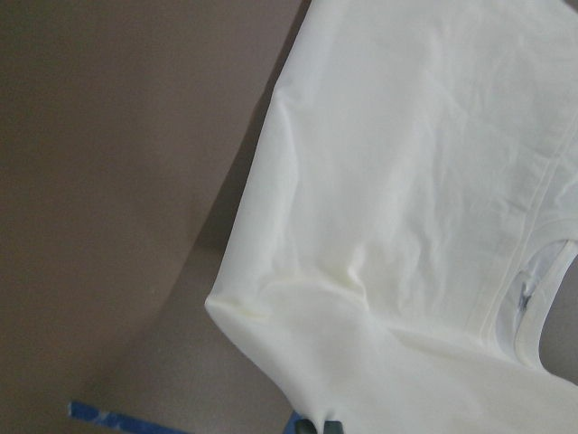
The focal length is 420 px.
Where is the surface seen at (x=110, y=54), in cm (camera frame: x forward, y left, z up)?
(25.3, 10.8, 9.9)

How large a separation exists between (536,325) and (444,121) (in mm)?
236

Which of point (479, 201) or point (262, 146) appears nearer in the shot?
point (262, 146)

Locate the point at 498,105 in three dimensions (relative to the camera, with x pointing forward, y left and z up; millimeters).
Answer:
(363, -181, 99)

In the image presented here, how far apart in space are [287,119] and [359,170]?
7.0 cm

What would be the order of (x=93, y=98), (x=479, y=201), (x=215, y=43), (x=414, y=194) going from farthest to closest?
(x=479, y=201)
(x=414, y=194)
(x=215, y=43)
(x=93, y=98)

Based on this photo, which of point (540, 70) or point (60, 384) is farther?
point (540, 70)

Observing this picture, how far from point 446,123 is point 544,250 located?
0.175 m

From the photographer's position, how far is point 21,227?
24.7 centimetres

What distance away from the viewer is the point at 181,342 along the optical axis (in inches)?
11.45

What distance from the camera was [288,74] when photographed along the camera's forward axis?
0.296m

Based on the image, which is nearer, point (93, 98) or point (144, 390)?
point (93, 98)

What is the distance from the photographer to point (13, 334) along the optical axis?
0.252m

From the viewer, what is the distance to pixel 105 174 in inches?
10.25

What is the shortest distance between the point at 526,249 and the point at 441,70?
19.4cm

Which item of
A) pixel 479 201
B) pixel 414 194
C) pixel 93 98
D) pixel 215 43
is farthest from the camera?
pixel 479 201

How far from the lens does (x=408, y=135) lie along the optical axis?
33.9cm

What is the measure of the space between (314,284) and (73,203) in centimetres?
17.0

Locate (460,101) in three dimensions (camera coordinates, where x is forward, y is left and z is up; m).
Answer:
(0.350, -0.142, 0.098)

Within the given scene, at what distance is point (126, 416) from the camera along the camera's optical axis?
28.3 centimetres

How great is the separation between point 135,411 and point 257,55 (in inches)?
10.07

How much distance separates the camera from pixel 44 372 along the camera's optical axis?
0.856ft

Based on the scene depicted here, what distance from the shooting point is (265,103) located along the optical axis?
0.959 ft
